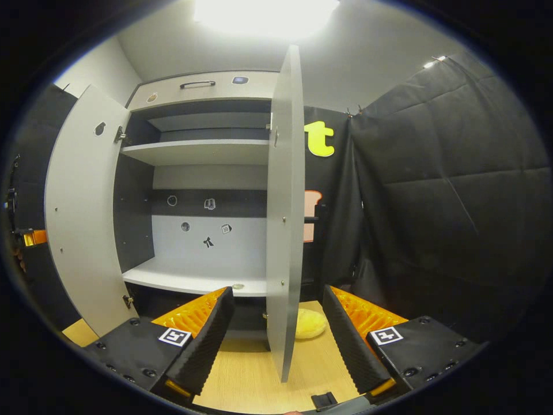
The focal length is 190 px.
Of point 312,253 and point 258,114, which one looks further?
point 312,253

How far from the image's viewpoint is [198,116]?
0.485 meters

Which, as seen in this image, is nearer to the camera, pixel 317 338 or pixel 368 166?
pixel 317 338

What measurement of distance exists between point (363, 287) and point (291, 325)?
84.7 centimetres

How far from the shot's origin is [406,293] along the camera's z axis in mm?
529

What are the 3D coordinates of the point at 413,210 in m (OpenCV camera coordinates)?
(0.502, 0.010, 0.543)

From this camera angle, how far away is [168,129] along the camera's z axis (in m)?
0.582

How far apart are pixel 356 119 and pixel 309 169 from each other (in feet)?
1.597

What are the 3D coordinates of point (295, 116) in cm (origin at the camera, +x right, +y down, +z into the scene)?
(1.9, -10.7, 16.9)

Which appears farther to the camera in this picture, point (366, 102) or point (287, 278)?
point (366, 102)

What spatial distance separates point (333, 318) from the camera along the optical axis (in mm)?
100

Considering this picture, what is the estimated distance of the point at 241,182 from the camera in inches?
25.02

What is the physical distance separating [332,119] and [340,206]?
63.1cm

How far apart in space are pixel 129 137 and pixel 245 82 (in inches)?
15.16

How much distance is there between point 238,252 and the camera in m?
0.636

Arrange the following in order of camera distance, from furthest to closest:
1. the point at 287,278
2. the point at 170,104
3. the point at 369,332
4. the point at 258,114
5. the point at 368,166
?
the point at 368,166, the point at 258,114, the point at 170,104, the point at 287,278, the point at 369,332

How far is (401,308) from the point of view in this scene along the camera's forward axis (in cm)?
52.4

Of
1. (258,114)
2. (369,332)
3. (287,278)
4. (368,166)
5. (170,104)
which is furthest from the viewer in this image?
(368,166)

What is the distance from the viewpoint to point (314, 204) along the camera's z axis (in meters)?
0.914

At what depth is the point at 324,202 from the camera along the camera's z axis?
927 millimetres

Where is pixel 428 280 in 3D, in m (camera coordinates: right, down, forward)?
(0.542, 0.293, 0.444)

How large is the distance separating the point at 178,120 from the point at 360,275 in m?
1.133

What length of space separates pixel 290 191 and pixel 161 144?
42.1 centimetres
